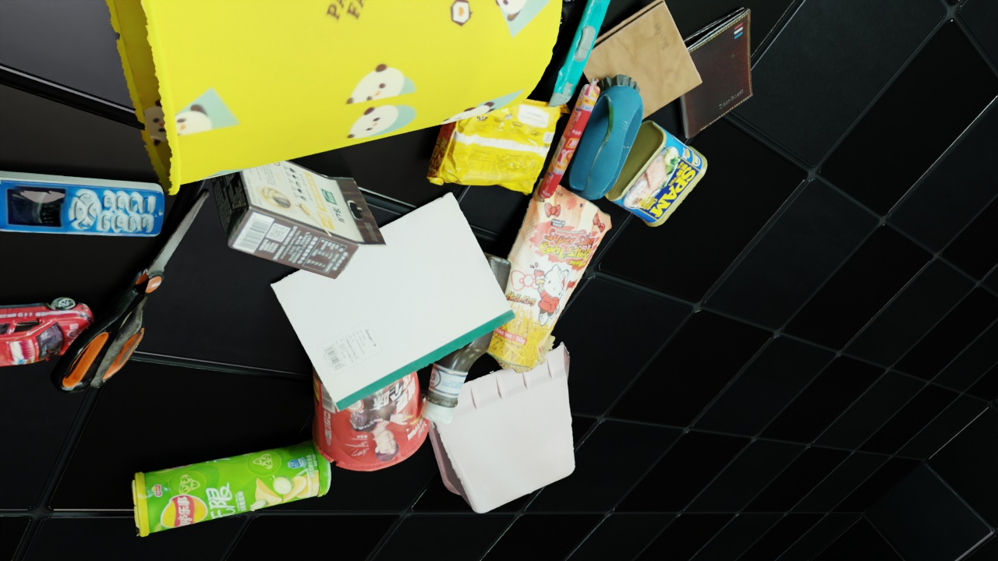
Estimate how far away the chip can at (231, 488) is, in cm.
85.6
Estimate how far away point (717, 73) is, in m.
0.783
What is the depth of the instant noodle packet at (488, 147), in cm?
71.1
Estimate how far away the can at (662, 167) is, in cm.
82.3
